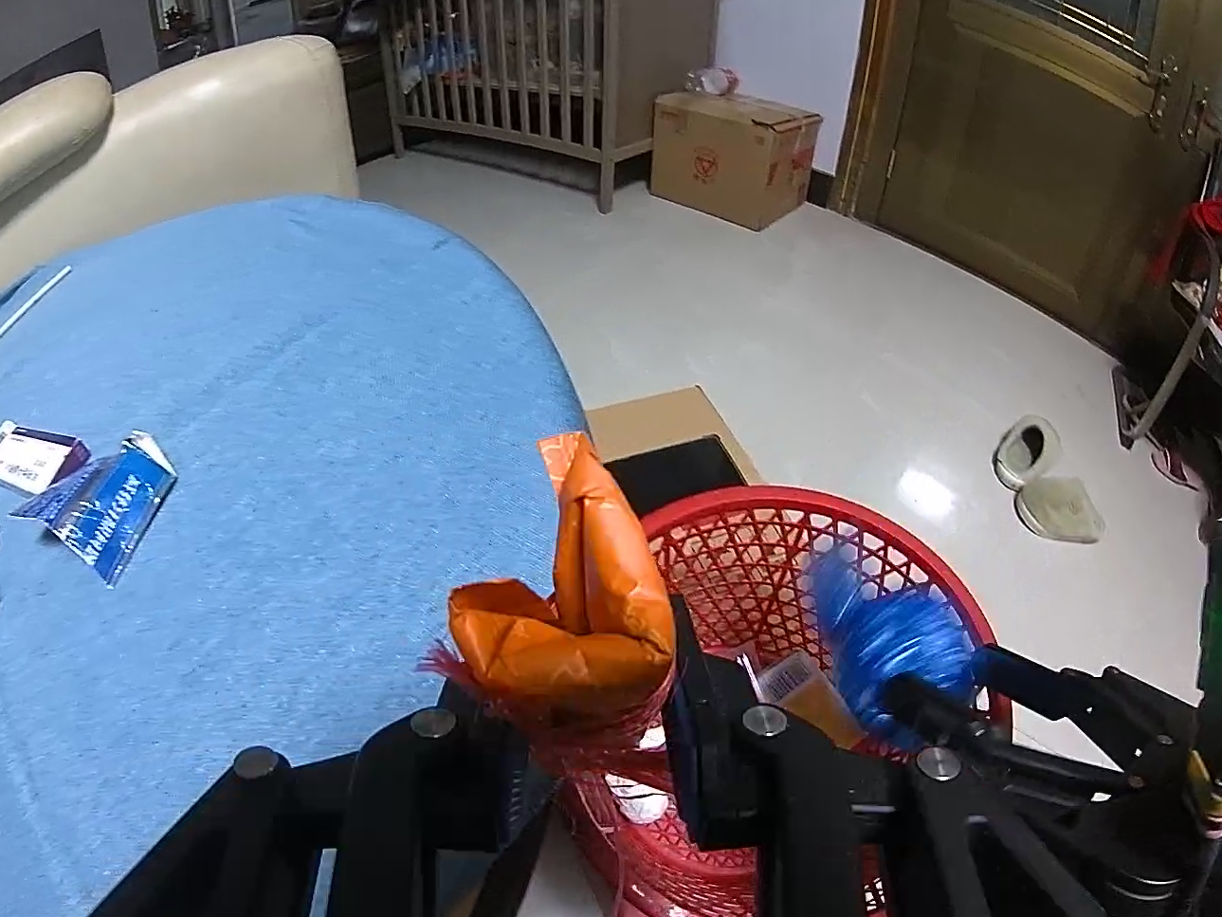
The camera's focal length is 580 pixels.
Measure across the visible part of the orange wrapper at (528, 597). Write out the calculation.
True span ≈ 3.4 cm
Endpoints: (449, 629), (649, 551)
Span in pixels = √((649 - 449)² + (629 - 551)²) = 215 px
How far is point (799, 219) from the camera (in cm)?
182.8
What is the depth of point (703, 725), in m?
0.078
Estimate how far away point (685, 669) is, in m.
0.090
